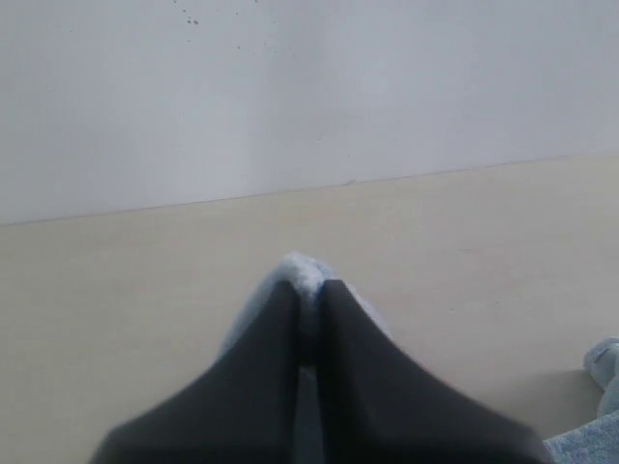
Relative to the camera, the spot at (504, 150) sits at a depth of 101.4 centimeters.
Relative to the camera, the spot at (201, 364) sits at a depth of 58.5 centimeters.
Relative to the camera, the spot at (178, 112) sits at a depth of 76.2 centimeters.
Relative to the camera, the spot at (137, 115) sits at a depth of 74.4 centimeters.
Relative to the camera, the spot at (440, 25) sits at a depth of 80.0 centimeters.
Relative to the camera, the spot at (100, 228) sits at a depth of 79.8 centimeters.
